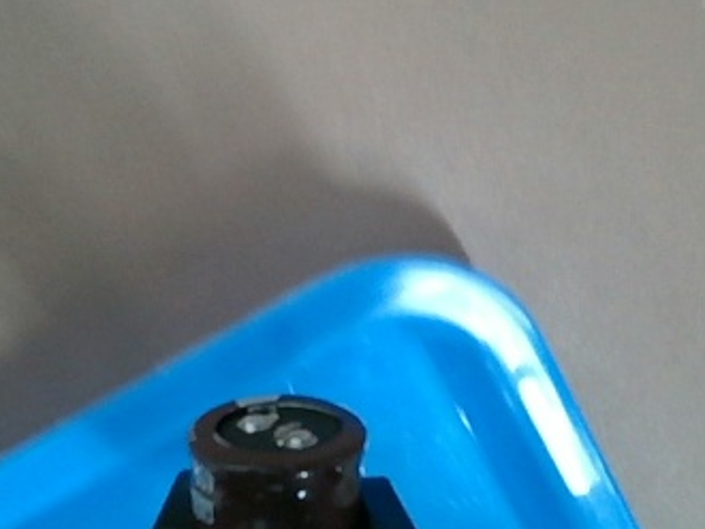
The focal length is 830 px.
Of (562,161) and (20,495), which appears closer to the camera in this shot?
(20,495)

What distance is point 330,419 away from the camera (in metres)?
0.144

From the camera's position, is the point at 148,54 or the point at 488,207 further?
the point at 488,207

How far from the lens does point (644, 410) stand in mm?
229

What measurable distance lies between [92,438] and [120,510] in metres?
0.048

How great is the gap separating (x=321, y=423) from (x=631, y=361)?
114mm

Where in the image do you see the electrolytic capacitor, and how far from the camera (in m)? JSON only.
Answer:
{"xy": [274, 453], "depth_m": 0.131}

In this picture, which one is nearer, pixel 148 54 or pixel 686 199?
pixel 148 54

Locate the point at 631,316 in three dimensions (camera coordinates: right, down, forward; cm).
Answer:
(7.4, 1.4, 22.0)

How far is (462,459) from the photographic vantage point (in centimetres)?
22.2

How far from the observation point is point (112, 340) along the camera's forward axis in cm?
20.0

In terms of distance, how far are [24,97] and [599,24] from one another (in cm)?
13.4

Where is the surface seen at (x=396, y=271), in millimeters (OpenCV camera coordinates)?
(9, 1, 169)

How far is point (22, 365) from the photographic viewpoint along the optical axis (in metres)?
0.198

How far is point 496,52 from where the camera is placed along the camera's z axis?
0.637 ft

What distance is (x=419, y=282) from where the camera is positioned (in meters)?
0.169

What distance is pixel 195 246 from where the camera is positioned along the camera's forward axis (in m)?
0.196

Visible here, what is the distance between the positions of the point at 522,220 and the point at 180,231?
0.275 feet
